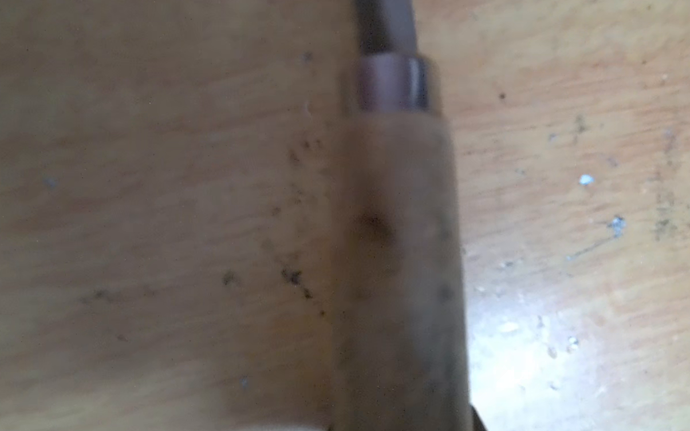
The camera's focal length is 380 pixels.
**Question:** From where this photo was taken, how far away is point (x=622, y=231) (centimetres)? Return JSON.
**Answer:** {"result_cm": 8.9}

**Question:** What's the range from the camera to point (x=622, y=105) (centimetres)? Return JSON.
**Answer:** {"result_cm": 8.2}

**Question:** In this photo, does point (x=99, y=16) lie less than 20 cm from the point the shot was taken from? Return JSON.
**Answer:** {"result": true}

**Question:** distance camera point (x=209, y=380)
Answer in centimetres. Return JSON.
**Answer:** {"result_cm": 9.8}

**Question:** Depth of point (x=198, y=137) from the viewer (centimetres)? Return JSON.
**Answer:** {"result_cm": 8.4}

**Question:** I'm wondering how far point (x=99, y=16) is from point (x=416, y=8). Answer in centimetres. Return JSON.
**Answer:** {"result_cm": 6.0}

